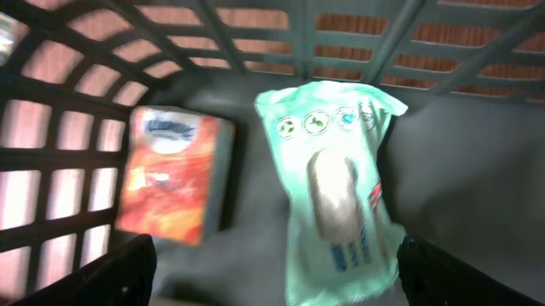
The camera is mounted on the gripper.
(1) The mint-green packet stays where it is. Does the snack bag at (180, 139) need to be moved left or right to reach it?
Solution: right
(2) Is the snack bag at (180, 139) wider than what fits between fingers that open to 3 cm? Reply YES or NO.
Solution: YES
